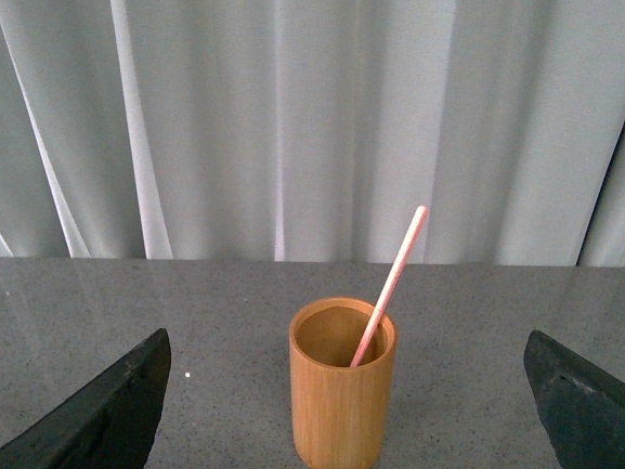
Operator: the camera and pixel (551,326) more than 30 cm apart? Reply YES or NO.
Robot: YES
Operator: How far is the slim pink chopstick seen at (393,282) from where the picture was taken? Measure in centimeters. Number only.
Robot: 32.1
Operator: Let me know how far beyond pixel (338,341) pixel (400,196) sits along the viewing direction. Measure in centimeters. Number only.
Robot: 22.8
